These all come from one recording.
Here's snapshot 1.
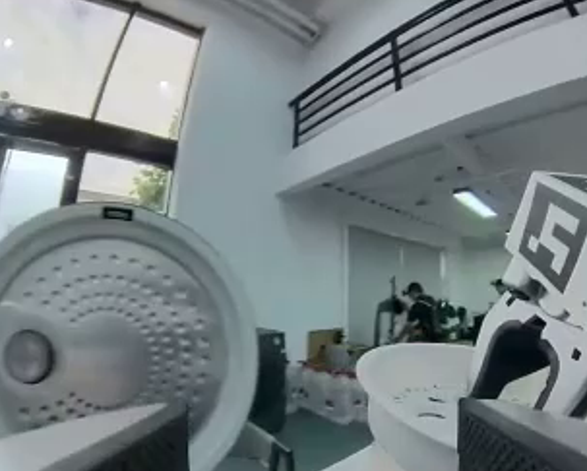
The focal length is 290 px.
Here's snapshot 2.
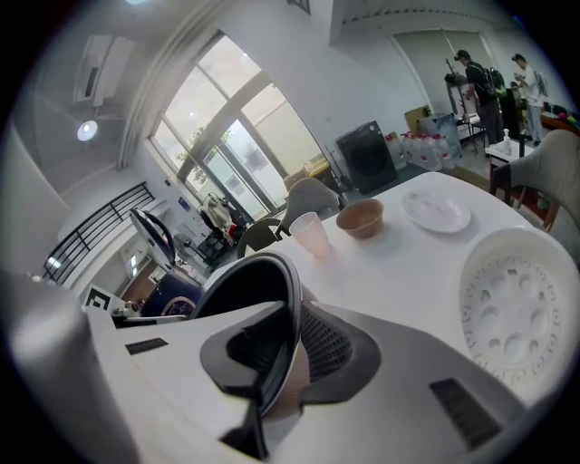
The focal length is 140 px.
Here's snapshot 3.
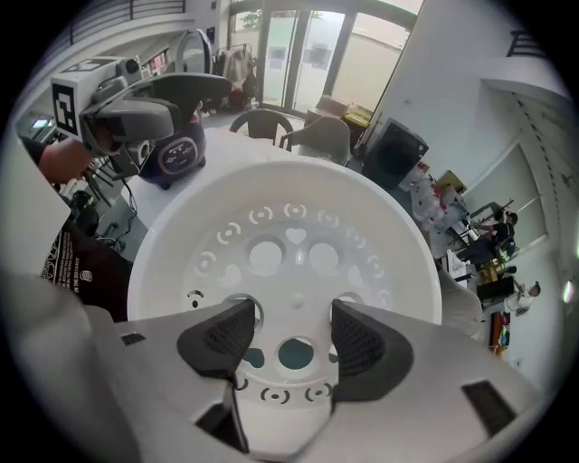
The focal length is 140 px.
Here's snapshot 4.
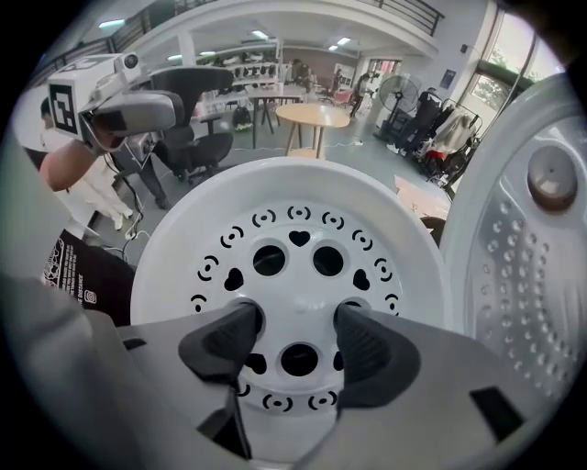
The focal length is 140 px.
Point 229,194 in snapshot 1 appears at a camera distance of 3.6 meters.
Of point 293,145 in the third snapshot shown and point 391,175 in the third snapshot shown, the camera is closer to point 293,145 in the third snapshot shown.
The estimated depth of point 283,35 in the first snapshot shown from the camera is 4.4 meters.
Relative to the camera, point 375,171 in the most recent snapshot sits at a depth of 2.1 meters.
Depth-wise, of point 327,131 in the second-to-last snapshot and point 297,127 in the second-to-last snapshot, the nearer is point 327,131 in the second-to-last snapshot.
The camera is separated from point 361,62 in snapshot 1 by 3.4 meters.
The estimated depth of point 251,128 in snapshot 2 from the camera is 2.6 meters.
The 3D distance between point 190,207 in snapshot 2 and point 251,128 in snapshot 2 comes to 3.2 meters.
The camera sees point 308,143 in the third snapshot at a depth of 1.0 meters.
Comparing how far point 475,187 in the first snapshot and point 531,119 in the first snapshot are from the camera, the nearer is point 531,119 in the first snapshot.
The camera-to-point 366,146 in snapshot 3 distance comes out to 2.1 meters.
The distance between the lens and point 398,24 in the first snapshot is 3.0 meters.
